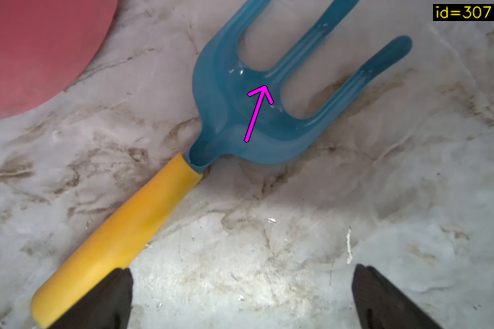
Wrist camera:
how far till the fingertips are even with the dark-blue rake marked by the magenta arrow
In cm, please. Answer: 7 cm.
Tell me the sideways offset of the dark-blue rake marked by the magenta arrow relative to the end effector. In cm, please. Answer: 1 cm to the right.
